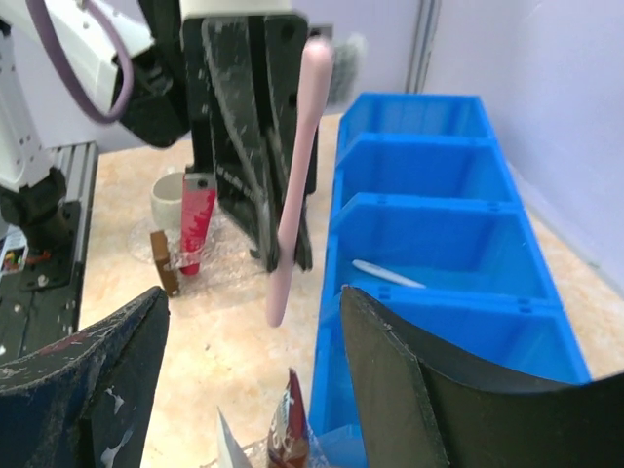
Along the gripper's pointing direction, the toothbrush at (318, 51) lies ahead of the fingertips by 1.7 inches.
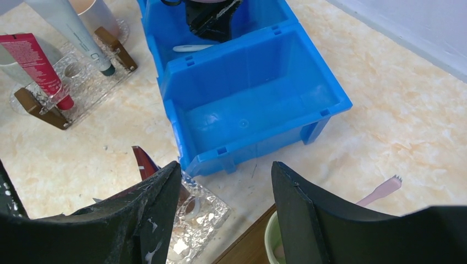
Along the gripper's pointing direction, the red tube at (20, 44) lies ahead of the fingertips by 9.4 inches.
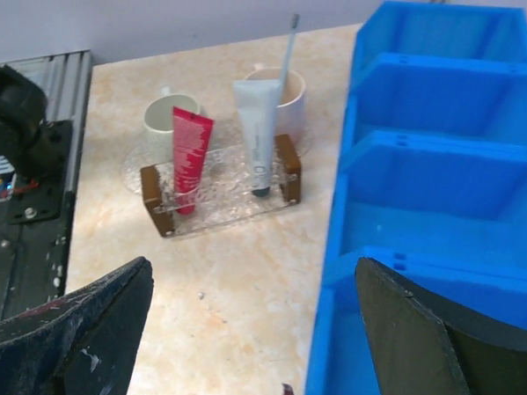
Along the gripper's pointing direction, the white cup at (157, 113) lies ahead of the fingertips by 14.1 inches.
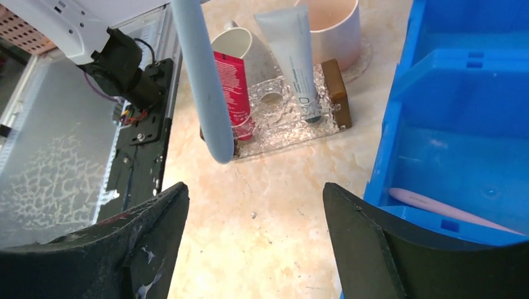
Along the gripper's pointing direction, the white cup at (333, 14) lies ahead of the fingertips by 12.3 inches.
